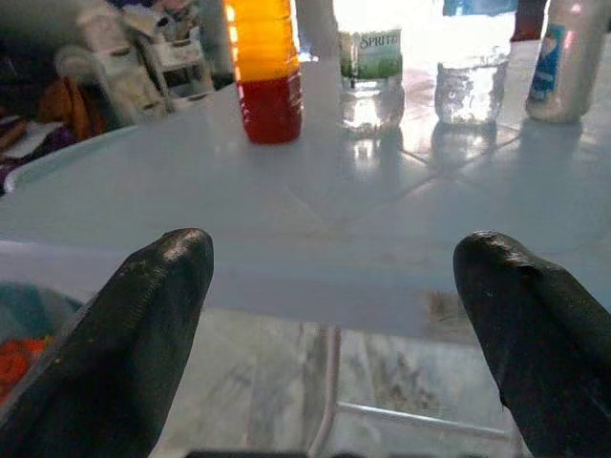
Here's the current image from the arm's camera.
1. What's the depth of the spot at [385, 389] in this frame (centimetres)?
It's 91.0 centimetres away.
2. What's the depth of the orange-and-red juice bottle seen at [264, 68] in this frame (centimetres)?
It's 33.7 centimetres away.
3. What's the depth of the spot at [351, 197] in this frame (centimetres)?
It's 26.9 centimetres away.
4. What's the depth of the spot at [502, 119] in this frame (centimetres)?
It's 38.1 centimetres away.
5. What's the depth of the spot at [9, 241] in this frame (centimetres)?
It's 25.8 centimetres away.
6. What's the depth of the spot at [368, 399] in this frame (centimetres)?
It's 92.5 centimetres away.
